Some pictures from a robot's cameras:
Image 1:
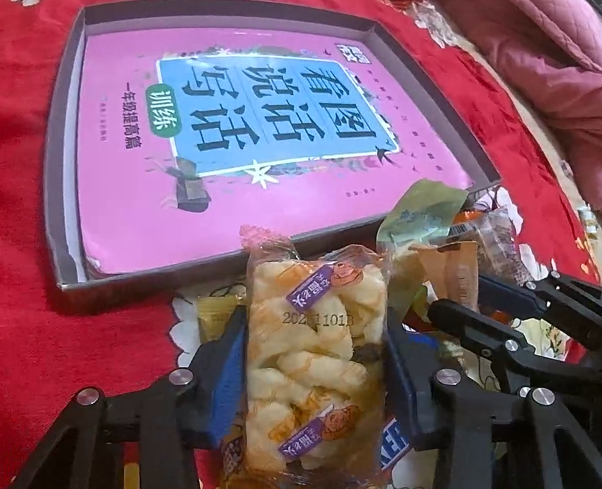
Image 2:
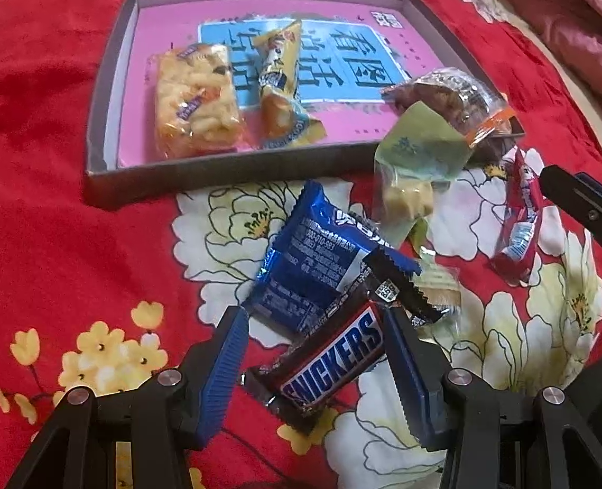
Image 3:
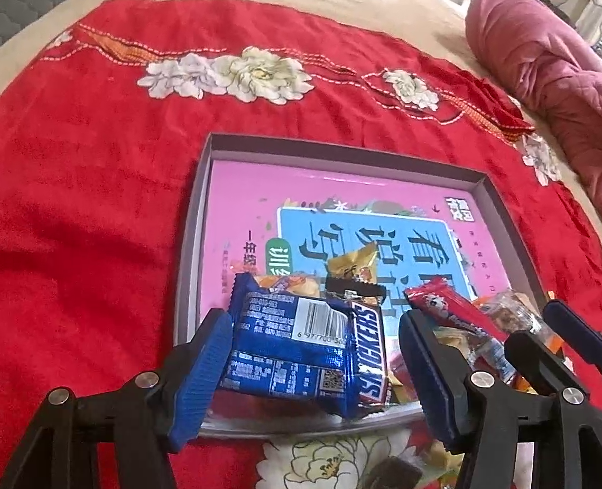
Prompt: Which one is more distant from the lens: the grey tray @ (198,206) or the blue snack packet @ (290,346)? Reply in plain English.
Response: My answer is the grey tray.

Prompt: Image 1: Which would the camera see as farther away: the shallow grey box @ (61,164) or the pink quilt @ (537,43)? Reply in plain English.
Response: My answer is the pink quilt.

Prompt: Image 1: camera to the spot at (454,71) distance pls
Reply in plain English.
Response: Roughly 38.6 centimetres from the viewpoint.

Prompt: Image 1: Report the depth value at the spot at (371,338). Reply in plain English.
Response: That's 9.8 centimetres.

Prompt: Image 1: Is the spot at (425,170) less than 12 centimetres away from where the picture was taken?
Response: no

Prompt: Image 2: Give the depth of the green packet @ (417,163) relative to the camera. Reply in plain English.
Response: That's 18.0 centimetres.

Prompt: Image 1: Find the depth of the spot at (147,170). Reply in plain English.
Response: Approximately 15.7 centimetres.

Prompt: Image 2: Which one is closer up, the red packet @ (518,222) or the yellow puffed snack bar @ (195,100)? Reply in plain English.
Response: It looks like the yellow puffed snack bar is nearer.

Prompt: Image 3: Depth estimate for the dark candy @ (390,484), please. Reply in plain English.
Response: Estimated at 15.4 centimetres.

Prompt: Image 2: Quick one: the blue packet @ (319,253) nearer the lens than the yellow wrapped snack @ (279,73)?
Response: yes

